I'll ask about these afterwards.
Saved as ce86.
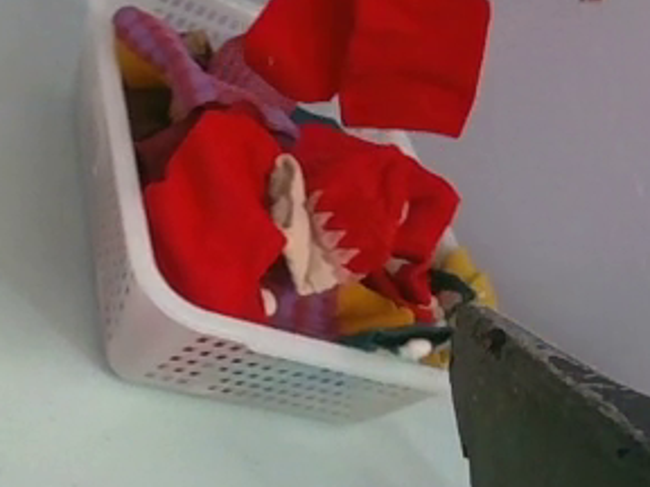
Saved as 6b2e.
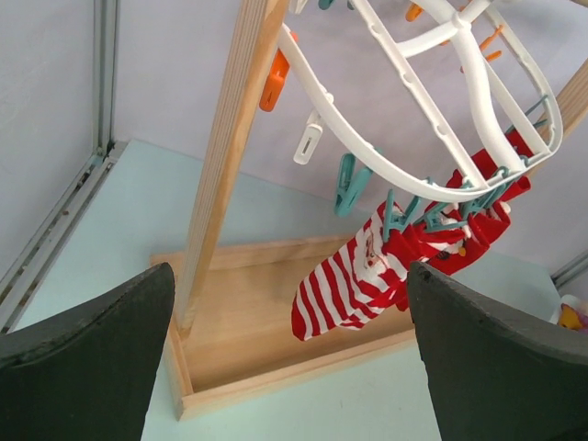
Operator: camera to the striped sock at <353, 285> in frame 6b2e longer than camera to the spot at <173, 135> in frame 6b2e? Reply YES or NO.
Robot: NO
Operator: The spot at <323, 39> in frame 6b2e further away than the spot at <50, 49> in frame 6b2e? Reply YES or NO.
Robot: YES
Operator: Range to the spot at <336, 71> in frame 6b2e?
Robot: roughly 71.5 cm
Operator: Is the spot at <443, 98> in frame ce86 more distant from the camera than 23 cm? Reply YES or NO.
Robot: YES
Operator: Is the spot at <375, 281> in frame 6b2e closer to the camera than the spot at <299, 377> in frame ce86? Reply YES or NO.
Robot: YES
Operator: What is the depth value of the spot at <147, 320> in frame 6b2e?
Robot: roughly 12.1 cm
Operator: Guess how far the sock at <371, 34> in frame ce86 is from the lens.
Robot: roughly 54.9 cm
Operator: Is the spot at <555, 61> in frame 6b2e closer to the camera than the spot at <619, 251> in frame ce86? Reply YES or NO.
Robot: YES
